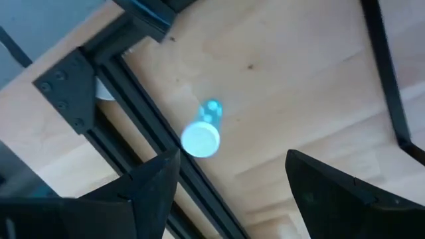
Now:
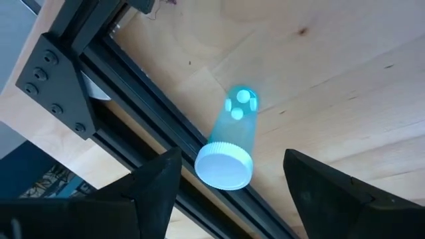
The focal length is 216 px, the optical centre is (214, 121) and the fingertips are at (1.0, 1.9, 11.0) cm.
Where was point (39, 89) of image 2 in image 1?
[53, 87]
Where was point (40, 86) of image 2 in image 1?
[55, 85]
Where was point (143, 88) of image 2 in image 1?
[141, 96]
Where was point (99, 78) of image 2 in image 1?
[110, 83]
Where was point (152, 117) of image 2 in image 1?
[145, 118]
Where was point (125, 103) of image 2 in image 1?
[126, 104]
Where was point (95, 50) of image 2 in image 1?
[112, 63]
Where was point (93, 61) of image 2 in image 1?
[109, 70]
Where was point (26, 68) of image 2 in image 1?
[51, 70]
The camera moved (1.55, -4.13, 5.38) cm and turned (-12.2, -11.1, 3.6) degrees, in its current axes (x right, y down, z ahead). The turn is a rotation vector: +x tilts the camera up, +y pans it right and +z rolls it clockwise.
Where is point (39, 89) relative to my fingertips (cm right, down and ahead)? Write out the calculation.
Same point in image 1: (53, 87)
Lens distortion: small
Without the rotation = (53, 87) rotated by (12.2, 11.1, -3.6) degrees = (102, 53)
Shift in x = 102 − 39 = 63 px
Pixels from centre = 102 − 214 = -112 px
Depth = (focal length × move right − pixels from centre × move ahead) ÷ shift = (216 × 1.55 − (-112) × 5.38) ÷ 63 = (334.8 − (-602.56)) ÷ 63 = 937.36 ÷ 63 = 14.9 cm
Right of the camera = (x − centre x) × depth ÷ focal length = (39 − 214) × 14.9 ÷ 216 = -12.1 cm
Down from the camera = (y − centre y) × depth ÷ focal length = (89 − 121) × 14.9 ÷ 216 = -2.2 cm
Offset = (right, down, depth) − fingertips = (-12.1, -2.2, 14.9) − (1.0, 1.9, 11.0) = (-13.1, -4.1, 3.9) cm
If I closed now, would that point be between the fingertips? no
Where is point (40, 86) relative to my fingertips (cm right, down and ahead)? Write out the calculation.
Same point in image 1: (55, 85)
Lens distortion: small
Without the rotation = (55, 85) rotated by (12.2, 11.1, -3.6) degrees = (103, 51)
Shift in x = 103 − 40 = 63 px
Pixels from centre = 103 − 214 = -111 px
Depth = (focal length × move right − pixels from centre × move ahead) ÷ shift = (216 × 1.55 − (-111) × 5.38) ÷ 63 = (334.8 − (-597.18)) ÷ 63 = 931.98 ÷ 63 = 14.8 cm
Right of the camera ≈ -12.1 cm
Down from the camera ≈ -2.5 cm
Offset = (right, down, depth) − fingertips = (-12.1, -2.5, 14.8) − (1.0, 1.9, 11.0) = (-13.1, -4.4, 3.8) cm
If I closed now, would that point be between the fingertips? no
